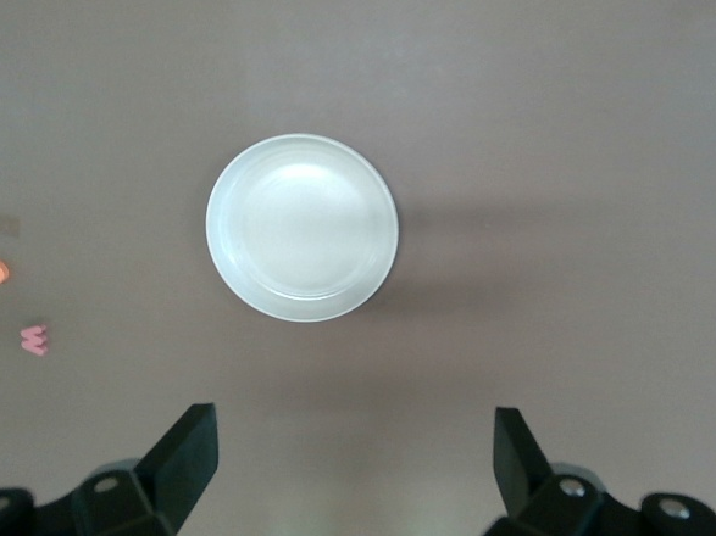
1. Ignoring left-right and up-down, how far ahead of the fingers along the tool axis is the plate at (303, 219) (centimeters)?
34.8
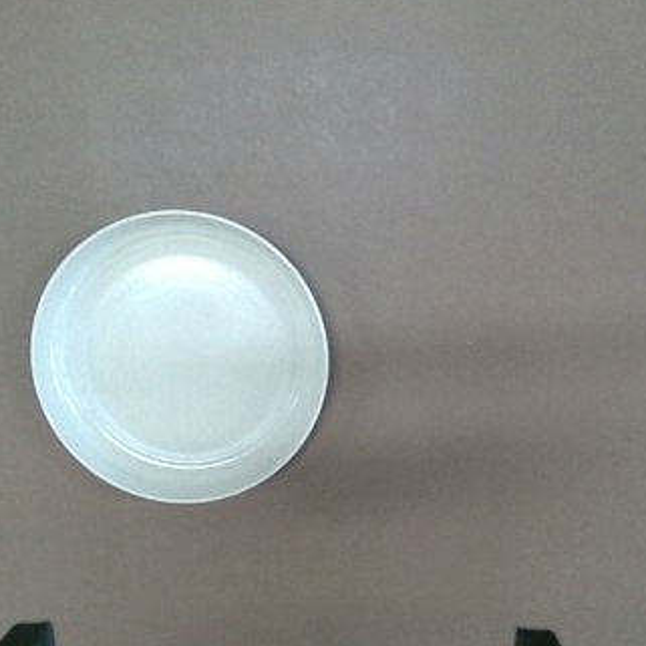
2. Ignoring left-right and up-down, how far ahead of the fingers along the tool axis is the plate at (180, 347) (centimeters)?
37.8
